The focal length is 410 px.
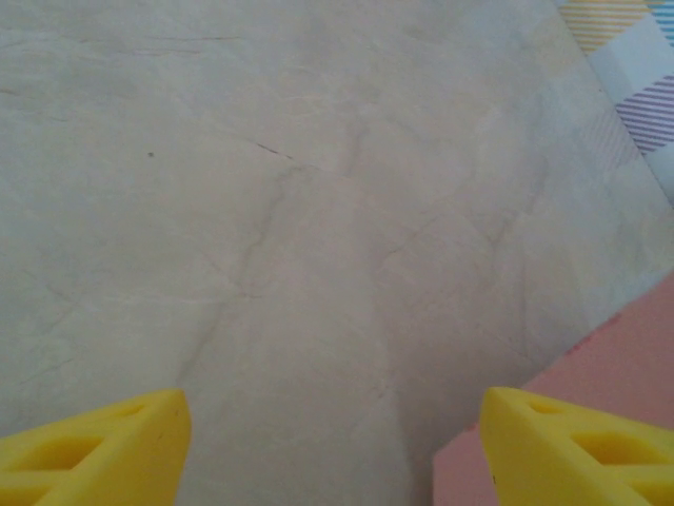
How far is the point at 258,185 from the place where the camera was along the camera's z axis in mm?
173

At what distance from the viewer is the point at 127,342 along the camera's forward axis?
124 mm

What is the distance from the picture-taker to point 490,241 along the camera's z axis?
0.852 feet

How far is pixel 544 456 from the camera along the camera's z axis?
68mm

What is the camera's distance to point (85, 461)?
6.2cm

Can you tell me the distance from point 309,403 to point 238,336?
3.6 cm

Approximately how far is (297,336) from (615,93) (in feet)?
2.285

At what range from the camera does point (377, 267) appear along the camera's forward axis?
19.5cm

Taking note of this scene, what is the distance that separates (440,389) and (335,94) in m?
0.160

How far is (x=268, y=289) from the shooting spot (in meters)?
0.158

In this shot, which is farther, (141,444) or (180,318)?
(180,318)

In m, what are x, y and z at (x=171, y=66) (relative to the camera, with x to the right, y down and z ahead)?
(-0.066, -0.077, 0.169)

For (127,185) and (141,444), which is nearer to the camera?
(141,444)

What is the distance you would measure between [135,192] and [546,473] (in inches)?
5.49

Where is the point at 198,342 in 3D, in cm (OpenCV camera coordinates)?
(-4.4, 2.9, 13.6)

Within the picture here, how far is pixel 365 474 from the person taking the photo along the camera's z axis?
15.4 centimetres

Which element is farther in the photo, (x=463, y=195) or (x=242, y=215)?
(x=463, y=195)
